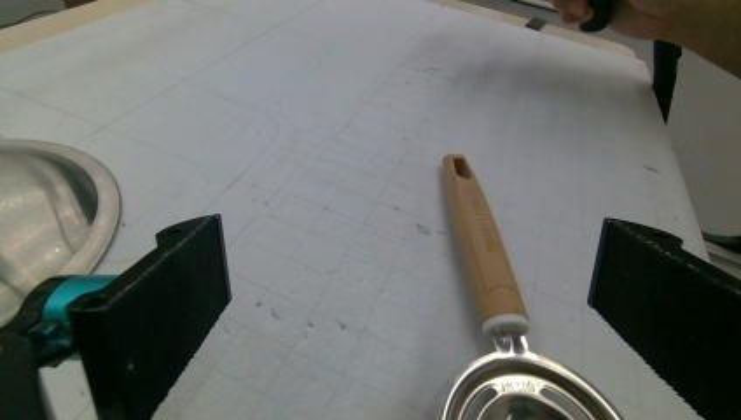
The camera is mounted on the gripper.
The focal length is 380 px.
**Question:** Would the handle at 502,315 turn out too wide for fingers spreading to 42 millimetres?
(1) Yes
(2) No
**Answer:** (2)

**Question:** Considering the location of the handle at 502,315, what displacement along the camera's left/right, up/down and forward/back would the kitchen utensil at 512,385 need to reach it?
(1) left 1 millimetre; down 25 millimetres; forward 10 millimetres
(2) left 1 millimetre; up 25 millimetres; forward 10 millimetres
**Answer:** (2)

